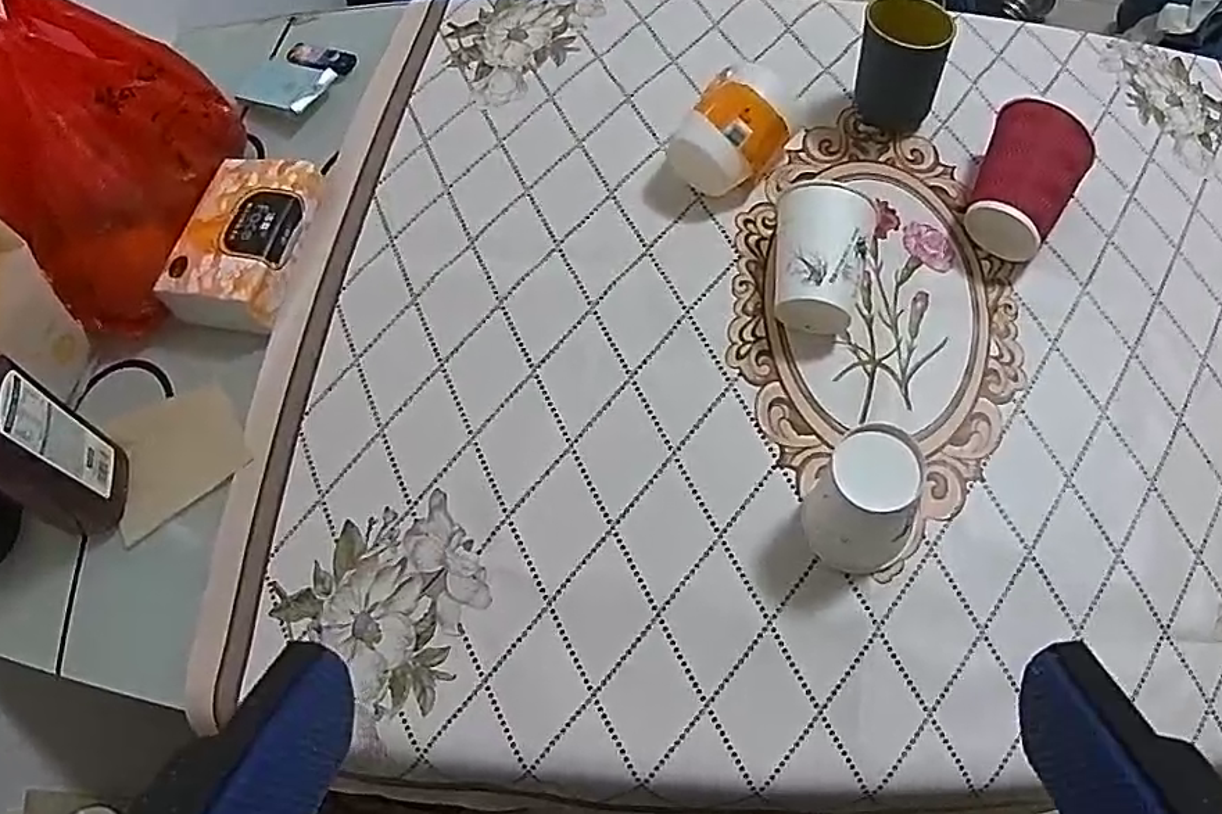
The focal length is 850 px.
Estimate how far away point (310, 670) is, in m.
0.099
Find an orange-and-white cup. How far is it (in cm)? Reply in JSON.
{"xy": [733, 128], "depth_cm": 60.4}
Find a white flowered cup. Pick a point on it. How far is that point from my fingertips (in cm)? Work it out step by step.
Where the fingertips would meet: at (684, 618), depth ≈ 13.1 cm
White flowered cup: at (823, 255), depth ≈ 55.9 cm
Forward = object depth - fingertip depth = 55.9 - 13.1 = 42.8 cm
Right of the fingertips ≈ 9.2 cm
Down from the fingertips ≈ -12.9 cm
Distance = √(forward² + right² + down²) = √(42.8² + 9.2² + (-12.9)²) = 45.6 cm
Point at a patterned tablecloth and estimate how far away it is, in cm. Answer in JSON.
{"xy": [536, 433], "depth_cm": 56.7}
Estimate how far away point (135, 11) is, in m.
0.698
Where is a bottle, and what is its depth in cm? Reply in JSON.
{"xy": [32, 437], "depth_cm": 43.4}
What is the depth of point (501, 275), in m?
0.626
